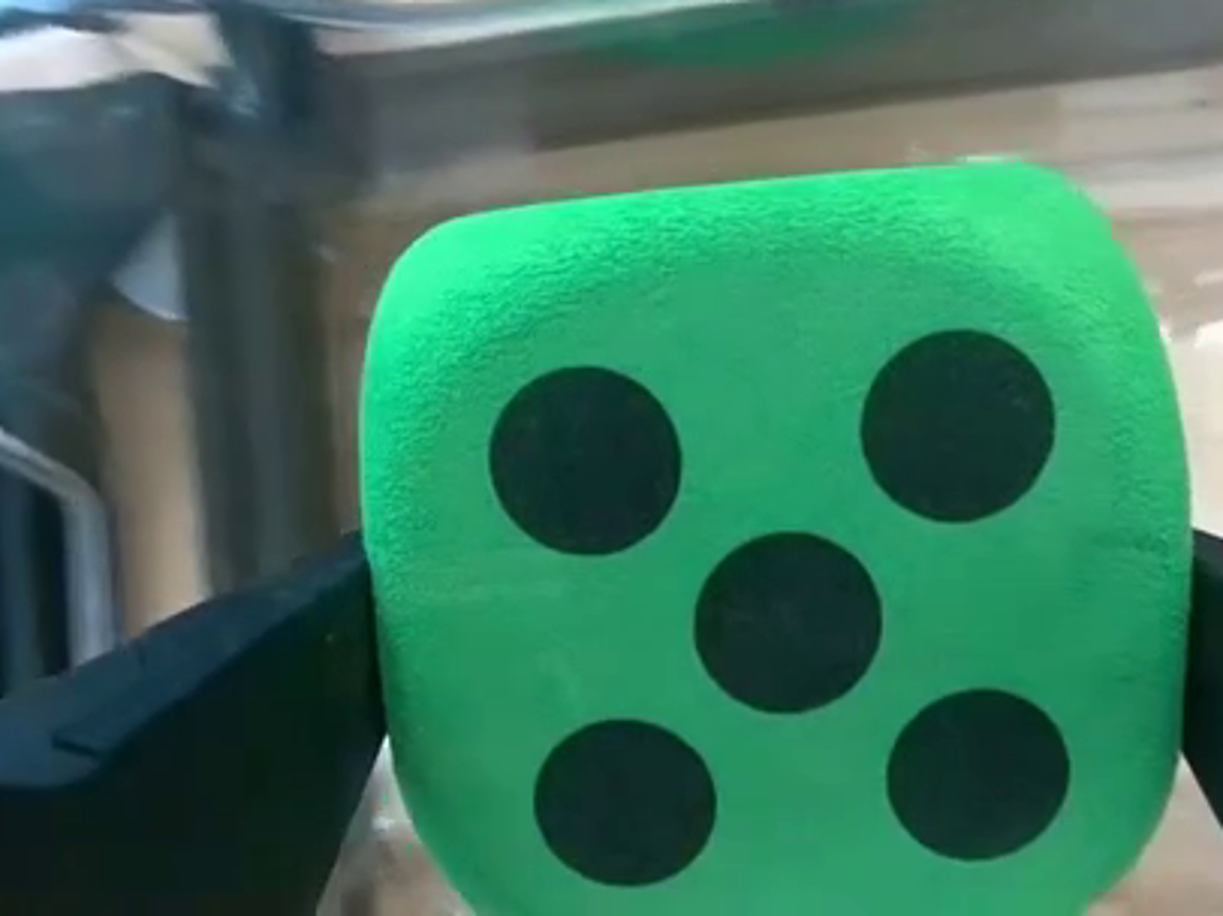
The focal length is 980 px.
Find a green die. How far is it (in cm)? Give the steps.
Location: (766, 619)
Endpoints: (379, 570), (1188, 531)
Apparent size = √((1188 − 379)² + (570 − 531)²) = 810 px
Actual size ≈ 7.4 cm
Distance = focal length × actual size / apparent size = 980 × 7.4 / 810 = 9.0 cm
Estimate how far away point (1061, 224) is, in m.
0.086
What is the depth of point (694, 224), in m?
0.085
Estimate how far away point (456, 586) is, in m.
0.091
